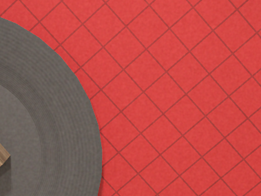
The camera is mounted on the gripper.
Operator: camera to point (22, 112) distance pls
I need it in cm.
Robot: 24.4 centimeters
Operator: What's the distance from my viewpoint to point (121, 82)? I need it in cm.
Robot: 24.9 centimeters
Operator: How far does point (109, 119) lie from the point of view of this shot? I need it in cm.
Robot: 25.3 centimeters
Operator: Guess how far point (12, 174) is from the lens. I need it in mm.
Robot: 251 millimeters
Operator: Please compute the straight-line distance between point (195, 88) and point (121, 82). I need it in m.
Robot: 0.054 meters
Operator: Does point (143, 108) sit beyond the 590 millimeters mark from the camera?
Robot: nope
